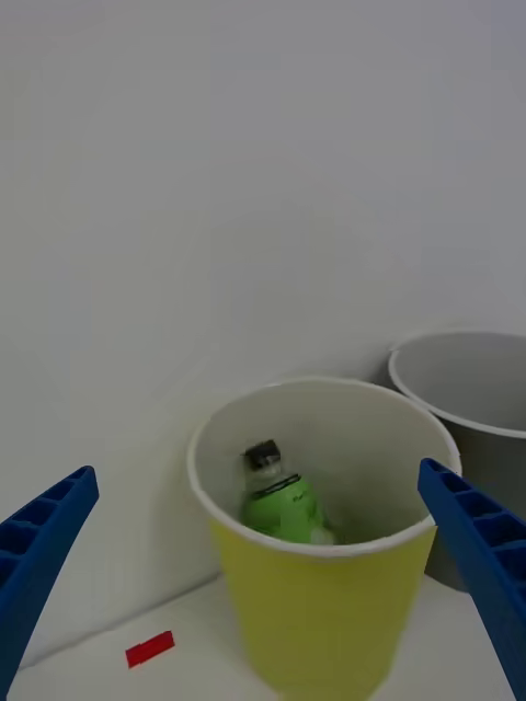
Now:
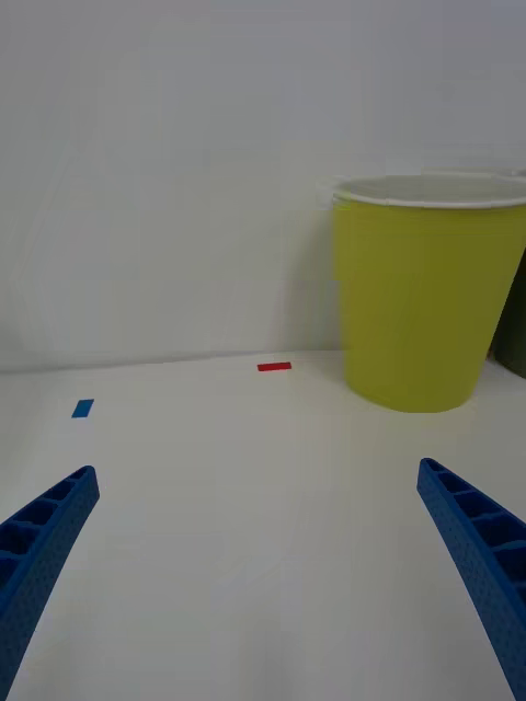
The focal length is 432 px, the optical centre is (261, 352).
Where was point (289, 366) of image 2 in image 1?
[169, 640]
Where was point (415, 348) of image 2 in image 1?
[337, 657]
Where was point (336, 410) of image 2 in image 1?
out of view
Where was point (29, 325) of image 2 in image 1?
out of view
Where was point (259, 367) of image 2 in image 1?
[128, 656]
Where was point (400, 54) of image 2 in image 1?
[245, 259]
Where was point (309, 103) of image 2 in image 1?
[136, 334]
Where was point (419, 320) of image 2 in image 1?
[337, 635]
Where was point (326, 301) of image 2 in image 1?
[203, 534]
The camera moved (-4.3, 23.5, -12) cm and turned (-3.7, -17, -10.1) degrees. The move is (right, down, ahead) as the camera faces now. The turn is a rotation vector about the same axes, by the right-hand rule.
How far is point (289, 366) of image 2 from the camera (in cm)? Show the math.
Match in image 1: (169, 640)
Lens distortion: small
Without the rotation = (169, 640) rotated by (3.7, 17, 10.1) degrees = (256, 585)
Parallax in y = 585 − 366 = 219 px
Pixels from centre = 585 − 352 = 233 px
Depth = (focal length × move down − pixels from centre × move ahead) ÷ parallax = (432 × 23.5 − 233 × (-12)) ÷ 219 = (10152 − (-2796)) ÷ 219 = 12948 ÷ 219 = 59.1 cm
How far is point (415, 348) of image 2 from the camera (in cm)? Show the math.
Match in image 1: (337, 657)
Lens distortion: small
Without the rotation = (337, 657) rotated by (3.7, 17, 10.1) degrees = (416, 659)
Parallax in y = 659 − 348 = 311 px
Pixels from centre = 659 − 352 = 307 px
Depth = (focal length × move down − pixels from centre × move ahead) ÷ parallax = (432 × 23.5 − 307 × (-12)) ÷ 311 = (10152 − (-3684)) ÷ 311 = 13836 ÷ 311 = 44.5 cm
